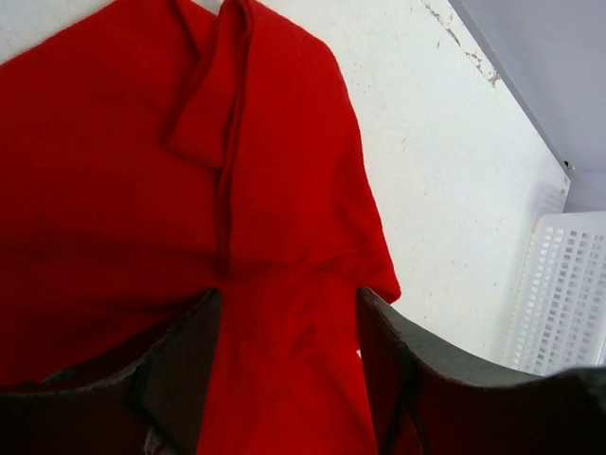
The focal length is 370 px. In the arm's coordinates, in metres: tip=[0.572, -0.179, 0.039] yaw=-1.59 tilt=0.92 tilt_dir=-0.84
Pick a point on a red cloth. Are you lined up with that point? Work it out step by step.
Red cloth: at (180, 142)
Spot straight below the gripper: (282, 288)
Error right in the picture: about -0.035 m
Error up in the picture: about 0.058 m
Picture right, in the arm's axes = (cos(yaw), sin(yaw)) = (cos(-1.59), sin(-1.59)) = (-0.019, -1.000)
Picture up, in the arm's axes = (-sin(yaw), cos(yaw)) = (1.000, -0.019)
Move = error right * picture right + error up * picture up = -0.035 * (-0.019, -1.000) + 0.058 * (1.000, -0.019) = (0.059, 0.034) m
Goal = tip + move = (0.572, -0.179) + (0.059, 0.034) = (0.631, -0.145) m
Distance to move = sqrt(0.059^2 + 0.034^2) = 0.068 m
Lined up (within 0.02 m)? 0.068 >= 0.02, so no
